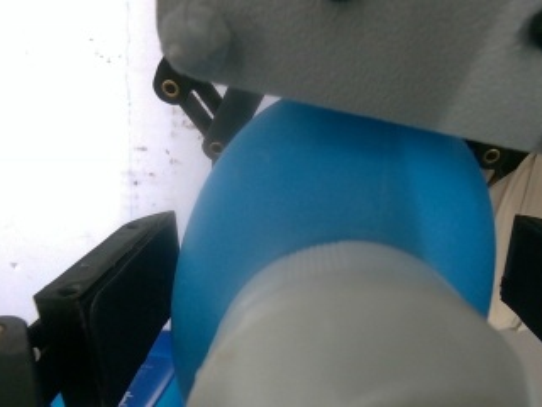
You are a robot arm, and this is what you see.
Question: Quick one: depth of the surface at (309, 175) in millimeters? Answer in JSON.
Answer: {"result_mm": 73}

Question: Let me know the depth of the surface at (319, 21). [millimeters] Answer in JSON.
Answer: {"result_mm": 63}

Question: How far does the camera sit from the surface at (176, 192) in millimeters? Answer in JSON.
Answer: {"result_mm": 346}

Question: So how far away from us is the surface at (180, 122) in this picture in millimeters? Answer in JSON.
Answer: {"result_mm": 331}

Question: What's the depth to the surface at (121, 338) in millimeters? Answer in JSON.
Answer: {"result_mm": 74}

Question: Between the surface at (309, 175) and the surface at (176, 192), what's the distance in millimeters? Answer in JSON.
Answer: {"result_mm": 289}

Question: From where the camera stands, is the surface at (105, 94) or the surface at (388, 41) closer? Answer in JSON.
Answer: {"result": "surface at (388, 41)"}

